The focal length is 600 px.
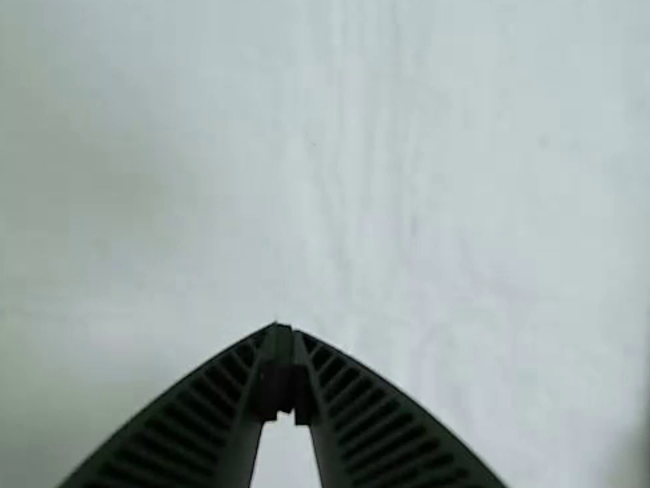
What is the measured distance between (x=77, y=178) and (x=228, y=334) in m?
0.069

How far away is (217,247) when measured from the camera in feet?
0.624

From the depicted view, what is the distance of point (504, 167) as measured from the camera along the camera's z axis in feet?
0.580

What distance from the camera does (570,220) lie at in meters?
0.177

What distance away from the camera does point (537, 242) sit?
0.179 meters

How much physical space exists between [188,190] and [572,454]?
145 mm

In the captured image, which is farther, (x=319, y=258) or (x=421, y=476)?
(x=319, y=258)

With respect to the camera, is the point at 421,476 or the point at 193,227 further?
the point at 193,227

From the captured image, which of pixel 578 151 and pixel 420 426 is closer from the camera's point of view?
pixel 420 426

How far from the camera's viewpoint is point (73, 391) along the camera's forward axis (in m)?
0.203

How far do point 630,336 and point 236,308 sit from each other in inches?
4.75

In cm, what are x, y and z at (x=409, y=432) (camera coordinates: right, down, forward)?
(1.4, 3.1, 9.7)

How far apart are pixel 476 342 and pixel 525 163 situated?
0.182 feet

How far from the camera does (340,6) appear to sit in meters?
0.175

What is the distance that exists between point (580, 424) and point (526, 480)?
0.025 metres

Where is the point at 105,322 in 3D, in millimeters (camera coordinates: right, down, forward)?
(-72, 26, 198)

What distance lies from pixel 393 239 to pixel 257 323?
51mm

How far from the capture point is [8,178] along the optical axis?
0.639ft

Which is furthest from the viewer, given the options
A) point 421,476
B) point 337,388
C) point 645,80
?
point 645,80

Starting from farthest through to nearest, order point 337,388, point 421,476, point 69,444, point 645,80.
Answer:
point 69,444 → point 645,80 → point 337,388 → point 421,476

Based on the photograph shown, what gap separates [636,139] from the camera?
0.563 ft

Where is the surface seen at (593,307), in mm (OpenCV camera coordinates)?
(80, 19, 180)

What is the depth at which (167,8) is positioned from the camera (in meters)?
0.181
